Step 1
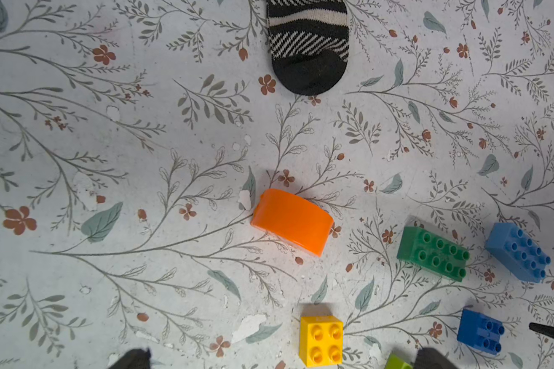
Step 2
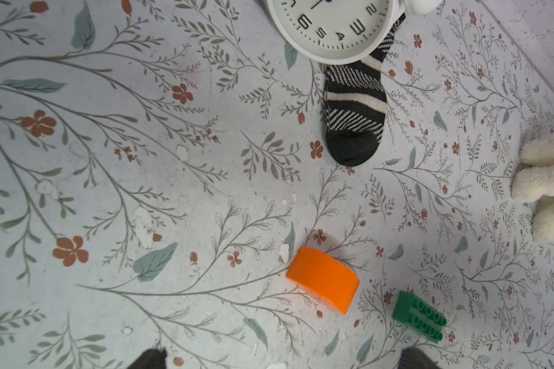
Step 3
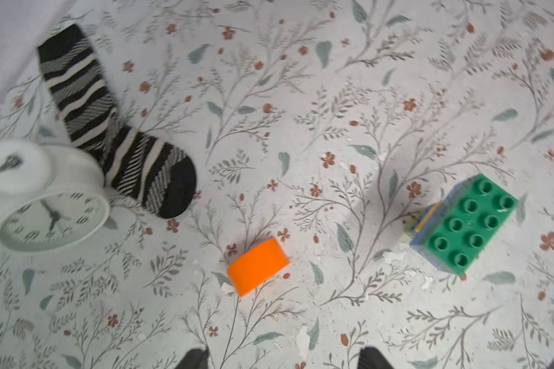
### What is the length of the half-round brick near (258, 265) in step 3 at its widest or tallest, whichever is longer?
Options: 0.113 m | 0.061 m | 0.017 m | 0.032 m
0.061 m

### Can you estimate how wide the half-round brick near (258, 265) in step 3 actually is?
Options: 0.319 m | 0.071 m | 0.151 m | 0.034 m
0.034 m

